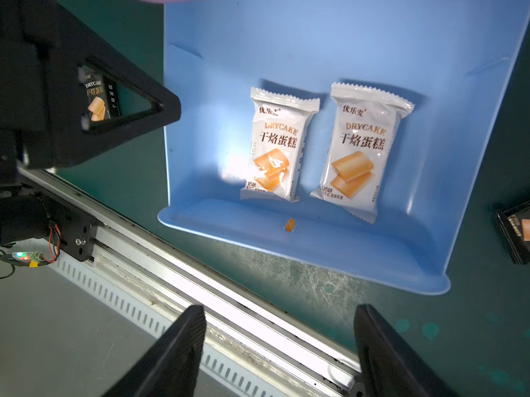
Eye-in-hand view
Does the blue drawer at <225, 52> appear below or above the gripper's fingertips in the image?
In the image, the blue drawer at <225, 52> is above the gripper's fingertips.
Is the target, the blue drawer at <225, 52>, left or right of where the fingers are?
Left, as far as I can tell.
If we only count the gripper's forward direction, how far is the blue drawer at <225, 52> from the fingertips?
Approx. 17.5 cm.
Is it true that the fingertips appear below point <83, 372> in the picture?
No.
